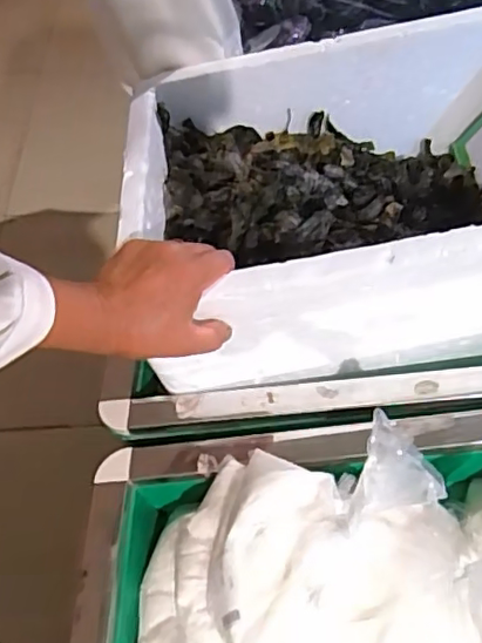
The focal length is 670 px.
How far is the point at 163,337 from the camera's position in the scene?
1.709 feet

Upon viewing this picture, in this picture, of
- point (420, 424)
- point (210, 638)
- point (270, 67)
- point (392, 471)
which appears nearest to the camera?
point (392, 471)

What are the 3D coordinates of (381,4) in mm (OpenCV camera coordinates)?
(208, -470, 944)

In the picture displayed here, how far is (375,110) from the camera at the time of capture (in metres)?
0.749

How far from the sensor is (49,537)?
1390mm

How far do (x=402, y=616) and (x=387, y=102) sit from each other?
528 millimetres

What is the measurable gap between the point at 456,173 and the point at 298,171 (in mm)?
252

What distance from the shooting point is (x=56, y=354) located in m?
1.448

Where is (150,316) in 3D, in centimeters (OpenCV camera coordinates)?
(-6.6, -0.5, 51.4)

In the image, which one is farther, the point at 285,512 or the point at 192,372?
the point at 192,372

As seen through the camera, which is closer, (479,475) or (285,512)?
(285,512)

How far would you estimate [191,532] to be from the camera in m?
0.567

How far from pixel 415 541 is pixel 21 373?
109.9 cm

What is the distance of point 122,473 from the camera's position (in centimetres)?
62.5

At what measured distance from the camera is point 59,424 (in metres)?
1.429

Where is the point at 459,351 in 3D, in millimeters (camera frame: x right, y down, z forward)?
(209, 28, 626)

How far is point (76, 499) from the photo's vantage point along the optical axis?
1.402 m

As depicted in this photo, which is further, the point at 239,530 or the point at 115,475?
the point at 115,475

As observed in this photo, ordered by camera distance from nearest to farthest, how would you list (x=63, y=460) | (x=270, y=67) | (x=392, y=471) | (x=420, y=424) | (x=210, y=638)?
(x=392, y=471), (x=210, y=638), (x=420, y=424), (x=270, y=67), (x=63, y=460)

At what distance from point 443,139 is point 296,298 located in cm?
37.7

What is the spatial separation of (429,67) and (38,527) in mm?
1136

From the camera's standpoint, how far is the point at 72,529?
1.392 meters

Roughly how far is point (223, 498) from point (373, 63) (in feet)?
1.543
